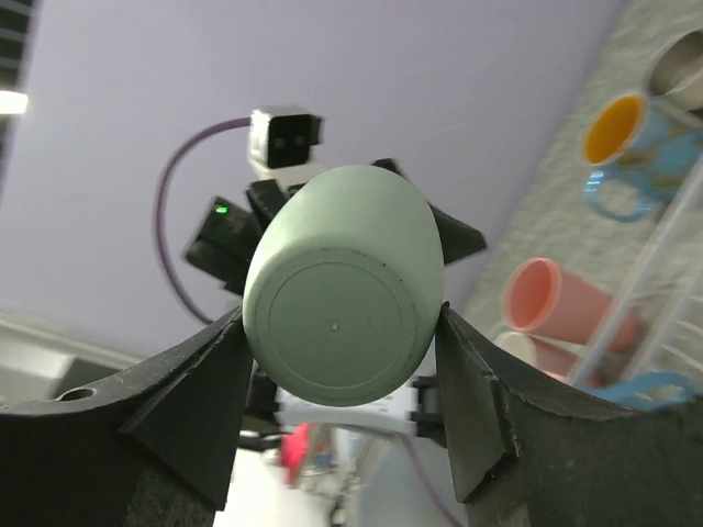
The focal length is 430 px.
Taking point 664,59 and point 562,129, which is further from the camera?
point 562,129

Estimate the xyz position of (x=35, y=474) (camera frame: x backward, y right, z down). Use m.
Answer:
(-0.053, -0.040, 0.026)

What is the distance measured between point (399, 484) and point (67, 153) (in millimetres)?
853

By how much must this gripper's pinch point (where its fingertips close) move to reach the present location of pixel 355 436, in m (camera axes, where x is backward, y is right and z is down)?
(-0.968, -0.007, 0.436)

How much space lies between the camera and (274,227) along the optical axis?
125 mm

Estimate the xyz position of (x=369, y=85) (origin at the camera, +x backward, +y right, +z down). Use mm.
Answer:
(-738, 17, -302)

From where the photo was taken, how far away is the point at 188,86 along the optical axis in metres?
0.70

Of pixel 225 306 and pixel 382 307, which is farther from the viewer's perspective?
pixel 225 306

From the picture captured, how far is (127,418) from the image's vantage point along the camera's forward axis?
0.07 m

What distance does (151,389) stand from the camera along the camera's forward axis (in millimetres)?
78

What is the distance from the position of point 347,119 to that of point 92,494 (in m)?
0.74

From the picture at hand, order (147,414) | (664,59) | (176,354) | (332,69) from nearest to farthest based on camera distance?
(147,414) < (176,354) < (664,59) < (332,69)

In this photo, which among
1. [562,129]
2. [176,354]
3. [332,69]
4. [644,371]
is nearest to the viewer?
[176,354]

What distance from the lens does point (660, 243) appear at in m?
0.38

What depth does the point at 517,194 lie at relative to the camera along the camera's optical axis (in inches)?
32.48

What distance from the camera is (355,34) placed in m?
0.71

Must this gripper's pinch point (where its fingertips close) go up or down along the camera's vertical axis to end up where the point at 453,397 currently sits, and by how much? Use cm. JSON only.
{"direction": "down", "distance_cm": 1.8}

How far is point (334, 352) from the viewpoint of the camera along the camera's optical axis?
0.12 meters

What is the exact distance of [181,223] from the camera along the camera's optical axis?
0.77 m

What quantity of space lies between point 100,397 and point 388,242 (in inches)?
2.82

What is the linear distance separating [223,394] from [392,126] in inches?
28.12

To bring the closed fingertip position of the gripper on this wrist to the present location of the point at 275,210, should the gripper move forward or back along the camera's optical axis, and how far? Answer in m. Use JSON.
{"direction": "forward", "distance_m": 0.133}

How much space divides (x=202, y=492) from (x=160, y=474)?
2.3cm

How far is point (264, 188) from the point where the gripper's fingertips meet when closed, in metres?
0.17

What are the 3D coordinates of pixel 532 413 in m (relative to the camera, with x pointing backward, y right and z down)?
(-0.062, 0.025, 0.022)

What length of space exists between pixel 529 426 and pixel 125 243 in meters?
0.84

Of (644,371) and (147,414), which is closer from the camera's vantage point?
(147,414)
